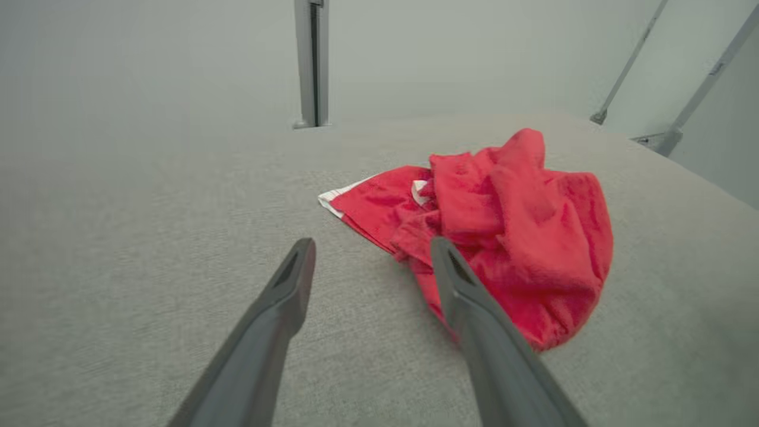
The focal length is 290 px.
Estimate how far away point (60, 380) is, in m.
0.143
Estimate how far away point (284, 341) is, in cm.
7.4
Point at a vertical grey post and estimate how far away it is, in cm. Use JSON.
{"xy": [306, 24], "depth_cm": 56.6}
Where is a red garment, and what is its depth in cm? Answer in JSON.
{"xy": [520, 214], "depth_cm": 15.9}
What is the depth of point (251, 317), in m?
0.071
